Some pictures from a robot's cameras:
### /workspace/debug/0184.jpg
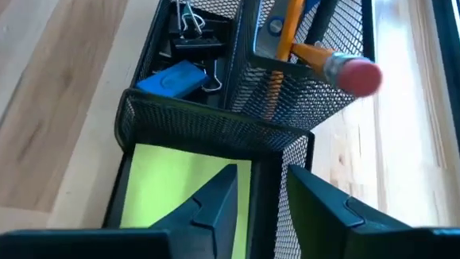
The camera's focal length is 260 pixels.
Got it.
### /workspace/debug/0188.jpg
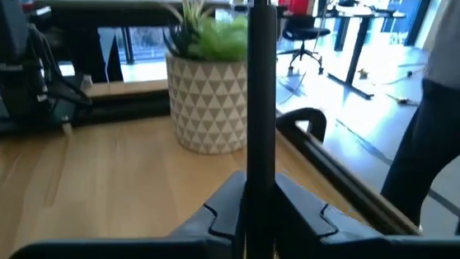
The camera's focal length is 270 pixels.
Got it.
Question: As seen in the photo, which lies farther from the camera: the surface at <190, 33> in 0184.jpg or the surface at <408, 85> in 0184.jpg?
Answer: surface at <408, 85> in 0184.jpg

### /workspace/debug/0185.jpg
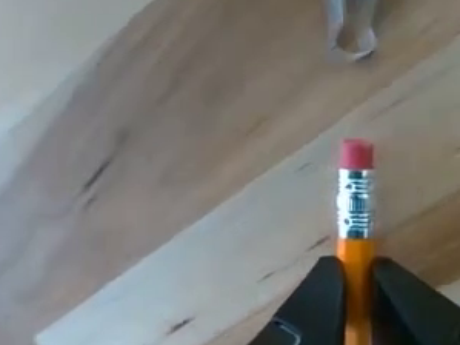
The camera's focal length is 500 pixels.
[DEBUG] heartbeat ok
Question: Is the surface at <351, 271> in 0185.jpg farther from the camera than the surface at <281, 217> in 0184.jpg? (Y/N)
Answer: N

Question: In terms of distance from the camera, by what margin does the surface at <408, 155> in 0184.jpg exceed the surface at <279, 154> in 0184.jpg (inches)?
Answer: 1.5

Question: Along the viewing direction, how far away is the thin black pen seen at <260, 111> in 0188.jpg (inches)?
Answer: 3.5

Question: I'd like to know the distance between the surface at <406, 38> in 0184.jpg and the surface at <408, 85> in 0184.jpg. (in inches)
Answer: 2.3

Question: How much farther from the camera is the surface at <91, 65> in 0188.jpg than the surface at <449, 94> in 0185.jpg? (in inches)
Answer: 23.2

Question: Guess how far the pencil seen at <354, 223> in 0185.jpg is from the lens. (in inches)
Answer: 4.1

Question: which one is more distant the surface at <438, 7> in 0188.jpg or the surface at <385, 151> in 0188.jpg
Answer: surface at <438, 7> in 0188.jpg

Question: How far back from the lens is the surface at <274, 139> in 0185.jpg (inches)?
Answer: 4.6

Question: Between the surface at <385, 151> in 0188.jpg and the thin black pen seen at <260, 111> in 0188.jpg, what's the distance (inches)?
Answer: 84.0

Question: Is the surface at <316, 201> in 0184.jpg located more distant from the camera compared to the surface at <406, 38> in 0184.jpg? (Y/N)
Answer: N

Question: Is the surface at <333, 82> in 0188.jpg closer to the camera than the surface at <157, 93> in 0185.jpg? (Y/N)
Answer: N

